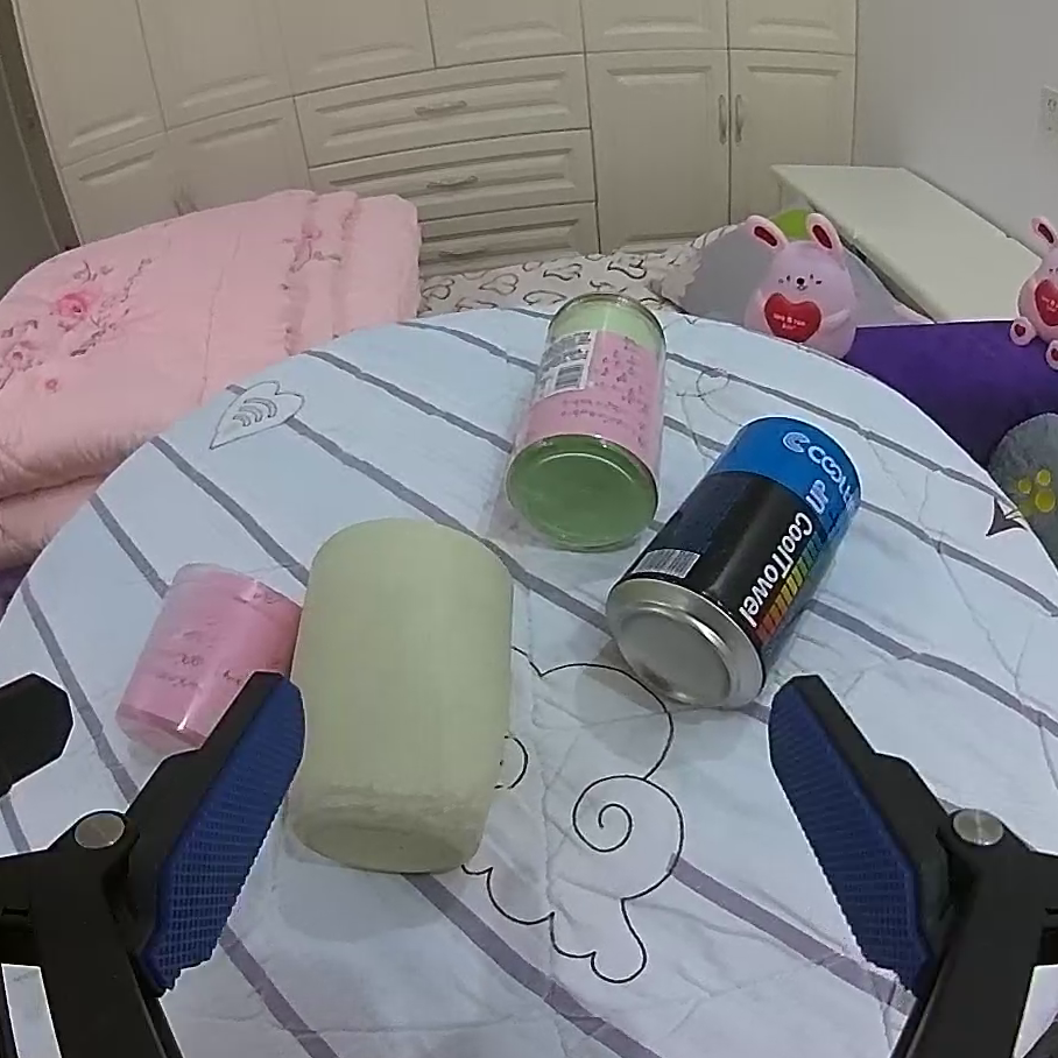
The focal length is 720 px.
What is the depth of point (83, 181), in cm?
171.0
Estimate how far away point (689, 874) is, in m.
0.212
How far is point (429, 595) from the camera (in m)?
0.231
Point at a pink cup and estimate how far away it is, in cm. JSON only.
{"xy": [225, 627], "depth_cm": 24.3}
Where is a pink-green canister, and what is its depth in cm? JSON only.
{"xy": [580, 474], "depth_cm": 30.3}
